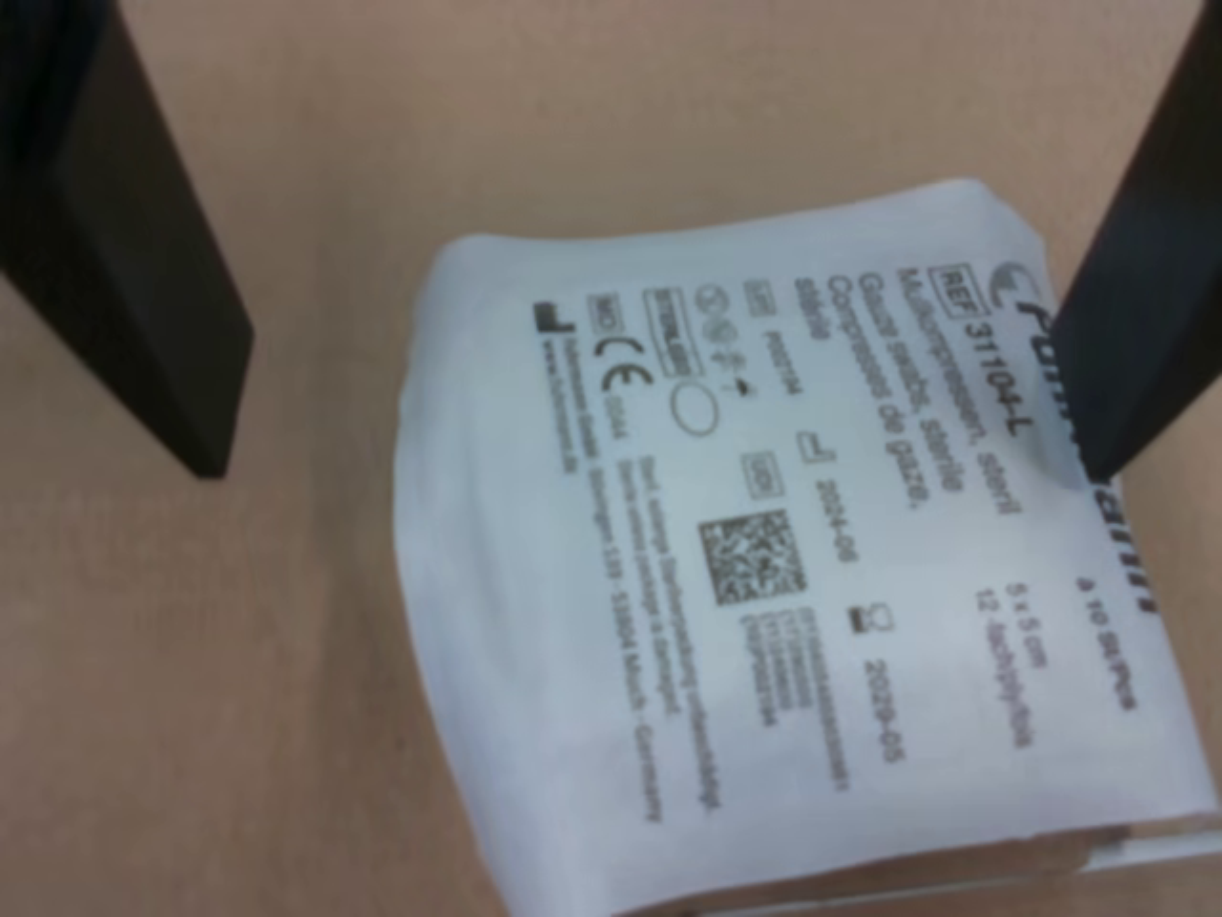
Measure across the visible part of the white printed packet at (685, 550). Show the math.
Actual size ≈ 6.7 cm
Endpoints: (407, 599), (1086, 482)
Apparent size = √((1086 - 407)² + (599 - 482)²) = 689 px
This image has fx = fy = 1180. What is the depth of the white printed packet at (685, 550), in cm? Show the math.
Depth = focal length × actual size / apparent size = 1180 × 6.7 / 689 = 11.5 cm
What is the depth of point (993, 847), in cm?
12.7
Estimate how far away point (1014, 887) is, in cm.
12.5
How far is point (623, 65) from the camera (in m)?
0.190
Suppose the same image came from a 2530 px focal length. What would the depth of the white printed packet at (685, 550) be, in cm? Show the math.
Depth = focal length × actual size / apparent size = 2530 × 6.7 / 689 = 24.6 cm
